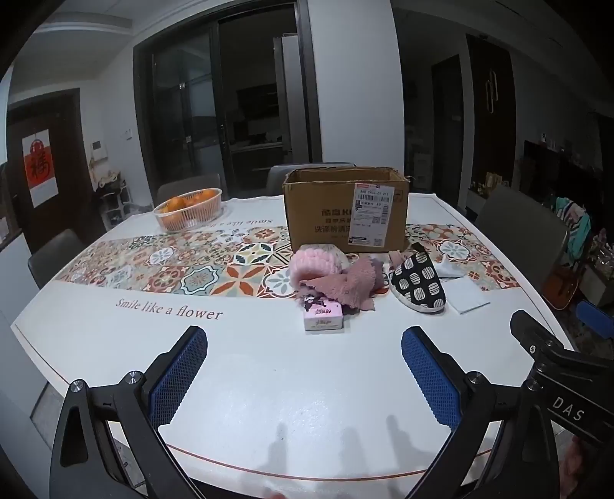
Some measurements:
Work out how far the spot at (334, 278) is from the camera's viewpoint. approximately 33.7 centimeters
The spot at (210, 179) vs the worktop seen at (268, 384), which is nearer the lens? the worktop seen at (268, 384)
please estimate depth for the spot at (375, 134) approximately 140.3 centimeters
please estimate depth for the spot at (312, 300) approximately 32.9 centimeters
What is the depth value of the spot at (481, 370)? approximately 21.5 centimeters
camera to the spot at (215, 426) longer than camera to the spot at (241, 141)? Answer yes or no. no
